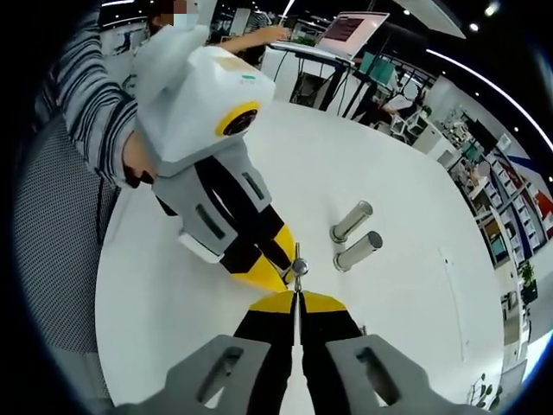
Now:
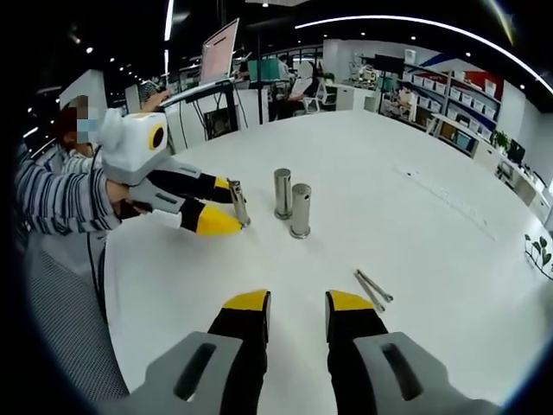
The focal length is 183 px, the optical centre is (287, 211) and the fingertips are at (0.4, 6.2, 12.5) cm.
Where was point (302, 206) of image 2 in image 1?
[363, 252]
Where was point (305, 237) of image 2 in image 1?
[343, 272]
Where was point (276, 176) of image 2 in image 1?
[357, 208]
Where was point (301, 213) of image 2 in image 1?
[357, 255]
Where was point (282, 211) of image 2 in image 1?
[338, 234]
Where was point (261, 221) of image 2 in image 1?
[312, 230]
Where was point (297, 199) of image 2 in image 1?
[366, 246]
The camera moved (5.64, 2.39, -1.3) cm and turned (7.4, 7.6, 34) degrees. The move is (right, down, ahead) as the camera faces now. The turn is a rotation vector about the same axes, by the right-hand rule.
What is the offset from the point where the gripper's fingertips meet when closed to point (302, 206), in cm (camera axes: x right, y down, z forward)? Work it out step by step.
Same point in image 1: (363, 252)
Lens distortion: too large to triangulate
Depth ≈ 18.9 cm
Right of the camera = (x - centre x) · depth / focal length = (302 - 287) · 18.9 / 183 = 1.5 cm
Down from the camera = (y - centre y) · depth / focal length = (206 - 211) · 18.9 / 183 = -0.5 cm
Offset = (right, down, depth) - fingertips = (1.5, -0.5, 18.9) - (0.4, 6.2, 12.5) = (1.1, -6.7, 6.4) cm
Between the fingers? no
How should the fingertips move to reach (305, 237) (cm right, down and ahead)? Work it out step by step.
Same point in image 1: (343, 272)
Lens distortion: too large to triangulate
Depth ≈ 21.8 cm
Right of the camera = (x - centre x) · depth / focal length = (305 - 287) · 21.8 / 183 = 2.1 cm
Down from the camera = (y - centre y) · depth / focal length = (237 - 211) · 21.8 / 183 = 3.1 cm
Offset = (right, down, depth) - fingertips = (2.1, 3.1, 21.8) - (0.4, 6.2, 12.5) = (1.7, -3.1, 9.3) cm
Between the fingers? no
